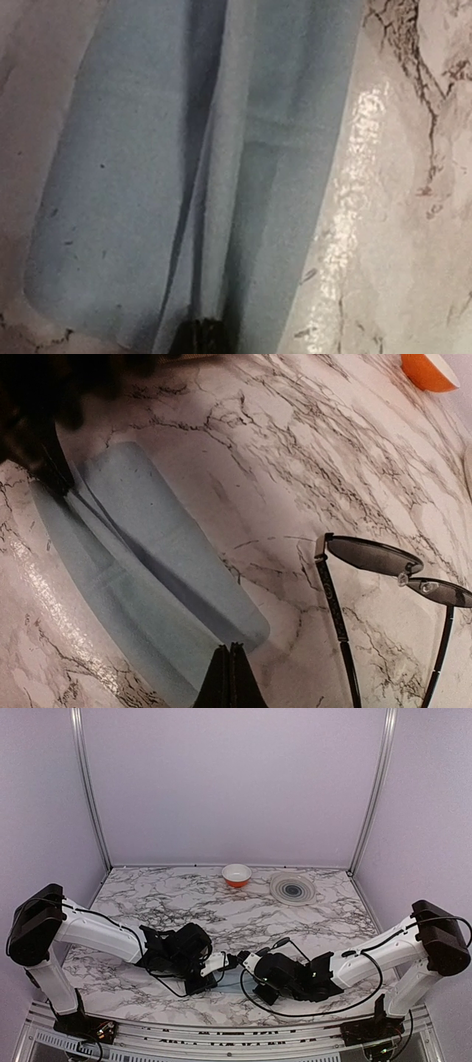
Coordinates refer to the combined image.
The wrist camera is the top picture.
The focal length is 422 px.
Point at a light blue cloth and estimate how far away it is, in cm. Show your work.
Location: (167, 127)
Edge pixels: (76, 83), (331, 158)
Span in the image = √((331 - 76)² + (158 - 83)²) = 266 px
True span ≈ 6.8 cm
Depth = focal length × true span / span in the image = 422 × 6.8 / 266 = 10.8 cm
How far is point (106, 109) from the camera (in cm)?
10.5
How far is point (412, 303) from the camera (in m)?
0.100
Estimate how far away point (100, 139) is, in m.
0.104
